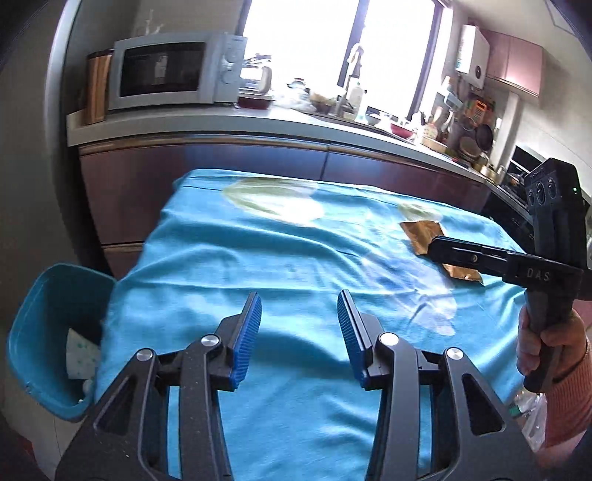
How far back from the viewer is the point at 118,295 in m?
0.151

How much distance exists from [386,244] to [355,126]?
97.9 cm

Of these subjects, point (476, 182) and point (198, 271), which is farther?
point (476, 182)

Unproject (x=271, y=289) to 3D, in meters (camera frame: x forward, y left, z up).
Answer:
(0.200, 0.024, -0.045)

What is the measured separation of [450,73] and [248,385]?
6.806ft

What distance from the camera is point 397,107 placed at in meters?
1.383

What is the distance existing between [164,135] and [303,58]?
37.93 inches

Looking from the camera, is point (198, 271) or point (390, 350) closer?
point (390, 350)

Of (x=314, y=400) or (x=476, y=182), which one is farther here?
(x=476, y=182)

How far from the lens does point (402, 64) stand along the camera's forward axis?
1149mm

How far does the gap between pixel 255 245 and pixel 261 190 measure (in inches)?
5.30

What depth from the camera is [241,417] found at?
0.109 m

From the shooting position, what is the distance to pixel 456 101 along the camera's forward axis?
122.4 cm

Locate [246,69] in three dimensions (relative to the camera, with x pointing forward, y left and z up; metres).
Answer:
(0.788, 0.232, 0.753)

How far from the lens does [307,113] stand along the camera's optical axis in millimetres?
924

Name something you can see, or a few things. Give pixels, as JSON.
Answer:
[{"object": "teal bin", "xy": [41, 333]}]

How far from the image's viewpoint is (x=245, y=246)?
0.793 feet

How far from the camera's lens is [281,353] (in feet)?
0.504
